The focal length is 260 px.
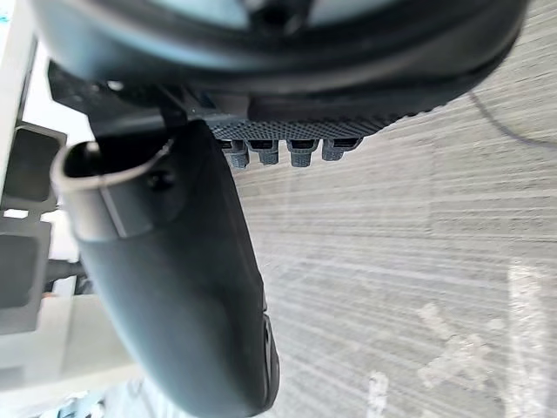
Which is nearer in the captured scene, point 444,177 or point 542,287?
point 542,287

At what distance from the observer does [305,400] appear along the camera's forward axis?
0.78 meters

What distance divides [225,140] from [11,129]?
997 mm

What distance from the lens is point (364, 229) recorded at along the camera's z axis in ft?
2.33

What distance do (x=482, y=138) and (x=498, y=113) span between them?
5.2 centimetres

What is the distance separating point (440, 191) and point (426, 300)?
9.59 inches

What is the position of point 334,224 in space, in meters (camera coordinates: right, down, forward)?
(0.150, 0.034, 0.776)

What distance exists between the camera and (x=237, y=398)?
0.208ft

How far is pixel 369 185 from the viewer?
2.334ft

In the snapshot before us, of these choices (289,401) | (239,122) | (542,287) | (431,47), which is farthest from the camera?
(289,401)

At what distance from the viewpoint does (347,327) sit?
71.4 cm

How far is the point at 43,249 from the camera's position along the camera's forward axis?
0.86 meters

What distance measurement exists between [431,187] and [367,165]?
175mm

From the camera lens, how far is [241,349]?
6.0 centimetres

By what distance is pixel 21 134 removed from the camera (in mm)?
804

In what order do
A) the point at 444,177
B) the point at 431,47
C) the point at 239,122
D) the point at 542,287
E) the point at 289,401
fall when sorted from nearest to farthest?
the point at 431,47, the point at 239,122, the point at 542,287, the point at 444,177, the point at 289,401

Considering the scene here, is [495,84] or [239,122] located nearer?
[239,122]

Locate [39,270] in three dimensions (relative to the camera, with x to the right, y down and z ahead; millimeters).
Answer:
(-792, 186, 847)

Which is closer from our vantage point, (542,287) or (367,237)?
(542,287)

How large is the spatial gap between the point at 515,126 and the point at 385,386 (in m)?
0.63

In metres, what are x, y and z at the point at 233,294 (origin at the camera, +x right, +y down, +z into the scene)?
(-0.011, 0.018, 0.057)

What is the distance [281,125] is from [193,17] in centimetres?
3.9

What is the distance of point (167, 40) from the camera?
0.137ft
